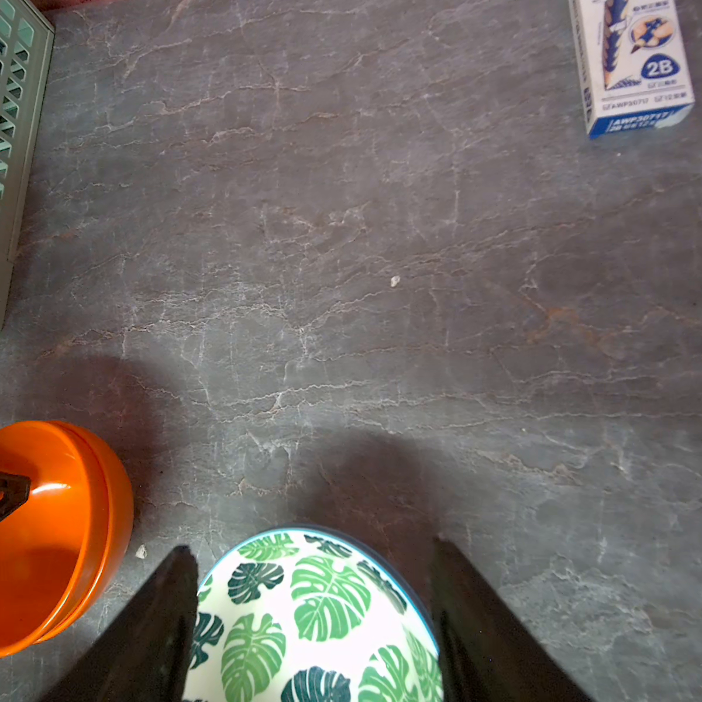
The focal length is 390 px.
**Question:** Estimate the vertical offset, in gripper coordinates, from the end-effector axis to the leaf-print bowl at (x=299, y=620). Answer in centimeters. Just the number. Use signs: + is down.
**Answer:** 12.9

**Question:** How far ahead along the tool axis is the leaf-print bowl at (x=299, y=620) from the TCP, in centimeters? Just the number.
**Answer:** 6.4

